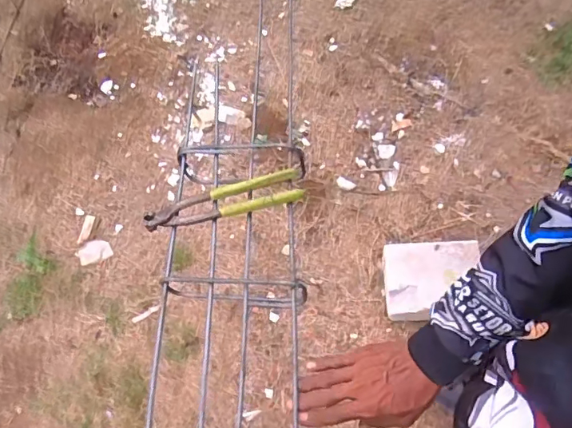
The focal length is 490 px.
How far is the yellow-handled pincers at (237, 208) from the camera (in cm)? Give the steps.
Edge pixels: (146, 229), (303, 189)
True size ~ 22.3 cm
Size in the image = sqrt((303 - 146)**2 + (229 - 189)**2) = 162 px
Depth = focal length * true size / size in the image = 490 * 22.3 / 162 = 67.5 cm
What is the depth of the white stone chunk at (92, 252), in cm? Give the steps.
Edge pixels: (77, 257), (110, 244)
True size ~ 11.2 cm
Size in the image = sqrt((110 - 77)**2 + (257 - 244)**2) = 35 px
Depth = focal length * true size / size in the image = 490 * 11.2 / 35 = 156.8 cm
